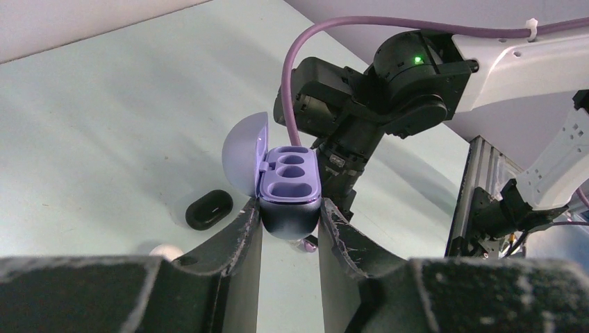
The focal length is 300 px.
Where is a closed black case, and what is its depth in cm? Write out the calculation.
Pixel: (209, 209)
Edge pixels: (188, 223), (230, 196)
Size in pixels = √((230 − 188)² + (223 − 196)²) = 50 px
Actual size ≈ 6.4 cm
Depth = focal length × actual size / size in pixels = 300 × 6.4 / 50 = 38.4 cm
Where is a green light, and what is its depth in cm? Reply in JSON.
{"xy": [417, 59], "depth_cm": 25.8}
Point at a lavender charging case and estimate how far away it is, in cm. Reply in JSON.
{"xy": [289, 179], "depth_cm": 13.1}
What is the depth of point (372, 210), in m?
0.526
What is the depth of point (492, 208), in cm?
57.7
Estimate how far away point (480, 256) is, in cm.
54.9
